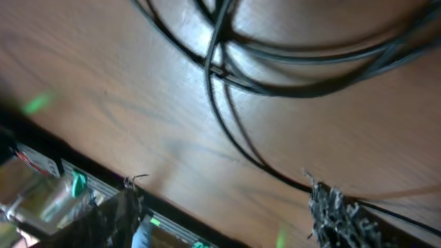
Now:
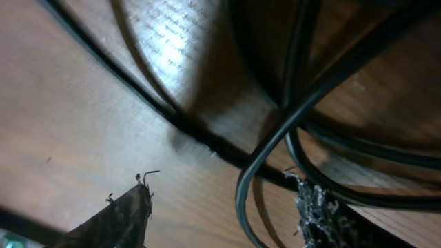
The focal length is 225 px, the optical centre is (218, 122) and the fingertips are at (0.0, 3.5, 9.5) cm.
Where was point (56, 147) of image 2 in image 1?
[111, 80]
